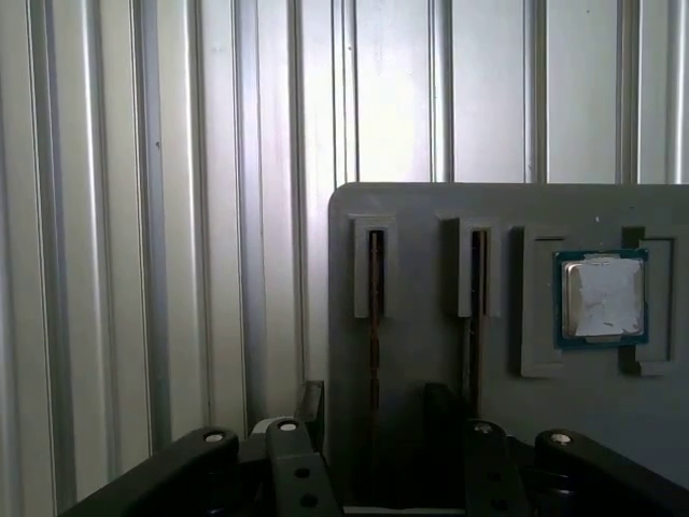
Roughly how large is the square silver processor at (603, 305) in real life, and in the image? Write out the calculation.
True size ≈ 3.2 cm
Edges: (603, 255), (603, 339)
Apparent size = 339 - 255 = 84 px
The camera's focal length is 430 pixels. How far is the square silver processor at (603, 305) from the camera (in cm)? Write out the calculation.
Distance = focal length × true size / apparent size = 430 × 3.2 / 84 = 16.4 cm
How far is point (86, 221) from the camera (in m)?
0.169
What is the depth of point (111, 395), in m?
0.174
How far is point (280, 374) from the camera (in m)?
0.175
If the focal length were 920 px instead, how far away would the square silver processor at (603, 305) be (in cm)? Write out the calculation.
Distance = focal length × true size / apparent size = 920 × 3.2 / 84 = 35.0 cm
